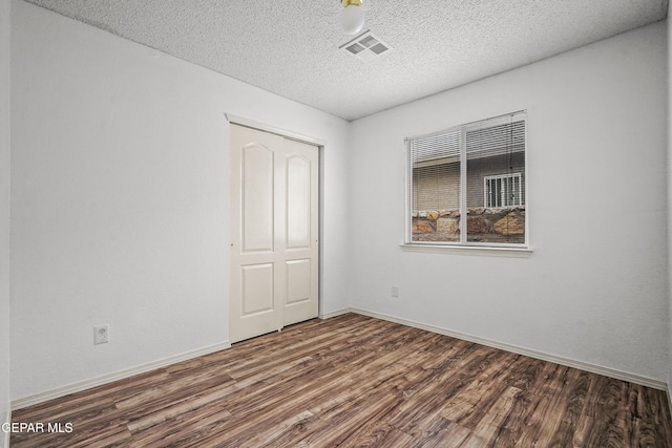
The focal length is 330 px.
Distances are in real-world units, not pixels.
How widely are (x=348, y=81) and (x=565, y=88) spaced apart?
190 centimetres

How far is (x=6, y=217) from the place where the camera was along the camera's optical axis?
1.81m

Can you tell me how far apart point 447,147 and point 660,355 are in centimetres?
243

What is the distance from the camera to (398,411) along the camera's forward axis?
2.06 meters

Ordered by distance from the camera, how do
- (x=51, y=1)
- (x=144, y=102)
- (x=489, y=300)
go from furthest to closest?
(x=489, y=300), (x=144, y=102), (x=51, y=1)

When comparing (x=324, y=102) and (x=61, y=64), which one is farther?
(x=324, y=102)

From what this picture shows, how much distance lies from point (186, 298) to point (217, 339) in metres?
0.52

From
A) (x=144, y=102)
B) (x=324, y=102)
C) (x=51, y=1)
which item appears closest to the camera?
(x=51, y=1)

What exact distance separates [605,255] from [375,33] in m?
2.46

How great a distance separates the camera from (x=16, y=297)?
6.86 feet

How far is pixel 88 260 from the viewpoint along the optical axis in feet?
7.79

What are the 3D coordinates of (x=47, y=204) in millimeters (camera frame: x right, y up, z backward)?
(-1913, 132, -2203)

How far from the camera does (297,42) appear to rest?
264 centimetres

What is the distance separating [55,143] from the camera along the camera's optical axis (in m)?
2.24

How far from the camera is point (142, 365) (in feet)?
8.54

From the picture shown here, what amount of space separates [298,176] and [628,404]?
3411mm

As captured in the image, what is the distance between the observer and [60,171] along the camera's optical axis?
226 centimetres

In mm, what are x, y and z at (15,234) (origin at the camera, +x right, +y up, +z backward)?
(-2014, -66, -2084)

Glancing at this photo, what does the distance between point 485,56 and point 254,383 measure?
323 cm

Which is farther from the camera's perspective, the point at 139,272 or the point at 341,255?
the point at 341,255

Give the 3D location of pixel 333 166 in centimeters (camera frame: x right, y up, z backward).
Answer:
(-3, 75, -431)

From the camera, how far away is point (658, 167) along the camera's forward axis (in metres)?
2.36

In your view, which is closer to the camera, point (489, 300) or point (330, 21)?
point (330, 21)
